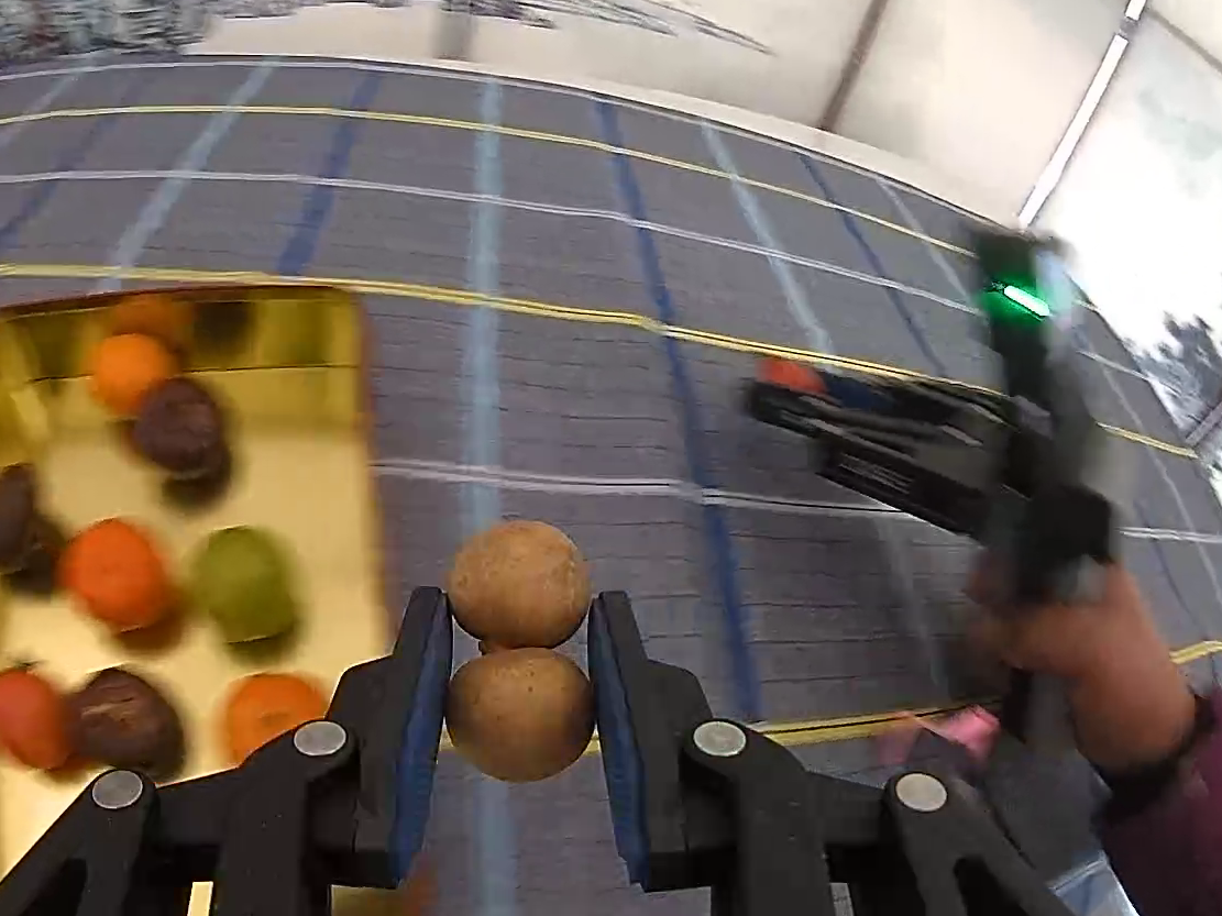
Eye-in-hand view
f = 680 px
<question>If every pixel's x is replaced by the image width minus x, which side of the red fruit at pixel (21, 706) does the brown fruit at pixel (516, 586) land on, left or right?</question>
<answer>left</answer>
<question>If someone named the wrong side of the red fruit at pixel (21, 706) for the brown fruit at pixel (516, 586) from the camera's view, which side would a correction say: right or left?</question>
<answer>right</answer>
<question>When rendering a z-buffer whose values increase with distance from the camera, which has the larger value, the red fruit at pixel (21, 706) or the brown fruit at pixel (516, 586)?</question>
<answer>the red fruit</answer>
